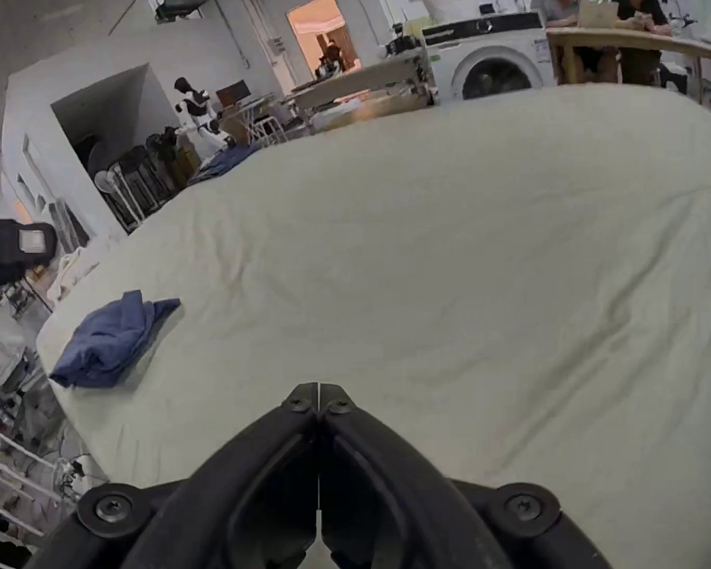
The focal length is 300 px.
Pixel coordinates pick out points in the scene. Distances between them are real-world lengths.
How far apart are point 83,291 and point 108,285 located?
6.77 inches

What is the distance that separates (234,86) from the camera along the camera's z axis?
4334 millimetres

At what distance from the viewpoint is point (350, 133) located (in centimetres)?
86.2

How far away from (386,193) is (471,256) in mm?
211

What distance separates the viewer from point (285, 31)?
457.4 centimetres

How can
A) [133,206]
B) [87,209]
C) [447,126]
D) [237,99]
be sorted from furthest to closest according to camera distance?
[237,99], [133,206], [87,209], [447,126]

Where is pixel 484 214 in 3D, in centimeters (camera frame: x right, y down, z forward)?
(16.0, -8.3, 33.9)

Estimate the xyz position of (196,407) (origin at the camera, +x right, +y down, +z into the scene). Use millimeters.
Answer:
(-155, 128, 255)

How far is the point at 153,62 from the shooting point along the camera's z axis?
3.13 m

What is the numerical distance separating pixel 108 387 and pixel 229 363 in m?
0.22

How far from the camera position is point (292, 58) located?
5.01 m

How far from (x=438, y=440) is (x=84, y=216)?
15.038 feet

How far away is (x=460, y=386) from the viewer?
0.674 ft

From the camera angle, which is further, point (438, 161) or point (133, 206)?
point (133, 206)

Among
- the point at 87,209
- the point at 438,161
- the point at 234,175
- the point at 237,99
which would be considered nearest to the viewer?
the point at 438,161

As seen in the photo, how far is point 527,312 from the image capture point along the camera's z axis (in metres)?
0.23

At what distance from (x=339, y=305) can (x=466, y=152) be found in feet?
1.27

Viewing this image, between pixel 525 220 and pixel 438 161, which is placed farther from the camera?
pixel 438 161

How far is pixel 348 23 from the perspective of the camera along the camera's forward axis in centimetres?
430.8

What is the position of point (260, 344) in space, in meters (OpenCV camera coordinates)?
(-0.098, 0.065, 0.298)

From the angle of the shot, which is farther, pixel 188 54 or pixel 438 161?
pixel 188 54

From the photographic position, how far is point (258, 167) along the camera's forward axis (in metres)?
0.89

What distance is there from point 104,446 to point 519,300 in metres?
0.47
